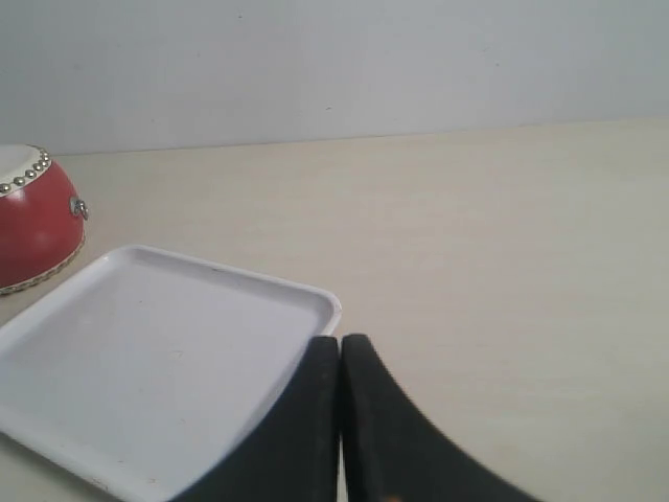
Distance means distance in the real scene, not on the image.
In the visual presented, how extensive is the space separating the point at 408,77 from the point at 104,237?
398 millimetres

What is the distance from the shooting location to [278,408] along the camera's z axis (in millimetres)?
85

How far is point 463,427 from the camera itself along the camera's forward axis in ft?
1.03

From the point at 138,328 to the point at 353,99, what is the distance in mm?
395

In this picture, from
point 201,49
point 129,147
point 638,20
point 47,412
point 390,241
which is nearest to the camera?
point 47,412

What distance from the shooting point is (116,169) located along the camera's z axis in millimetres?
691

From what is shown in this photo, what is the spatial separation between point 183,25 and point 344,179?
27.6 centimetres

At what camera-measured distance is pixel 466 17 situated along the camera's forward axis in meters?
0.59

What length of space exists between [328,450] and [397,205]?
0.47 m

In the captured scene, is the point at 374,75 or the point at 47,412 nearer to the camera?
the point at 47,412

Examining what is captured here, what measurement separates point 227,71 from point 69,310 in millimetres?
359

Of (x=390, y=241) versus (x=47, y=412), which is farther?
(x=390, y=241)

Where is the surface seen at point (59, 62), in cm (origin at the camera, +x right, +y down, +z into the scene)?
(-36.1, -22.2, 68.5)

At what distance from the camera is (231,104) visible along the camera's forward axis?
68.6 centimetres

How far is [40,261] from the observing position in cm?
47.7

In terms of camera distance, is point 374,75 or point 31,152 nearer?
point 31,152

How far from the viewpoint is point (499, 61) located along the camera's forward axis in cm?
61.6

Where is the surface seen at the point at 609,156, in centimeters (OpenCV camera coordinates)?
(30.7, -8.3, 57.7)

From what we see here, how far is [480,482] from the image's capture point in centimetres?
6.3

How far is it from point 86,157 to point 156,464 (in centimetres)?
55.4

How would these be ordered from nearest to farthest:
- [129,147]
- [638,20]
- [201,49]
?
[638,20], [201,49], [129,147]

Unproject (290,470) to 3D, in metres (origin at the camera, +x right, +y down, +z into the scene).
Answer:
(-0.006, 0.031, 0.067)

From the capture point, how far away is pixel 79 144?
0.76 meters
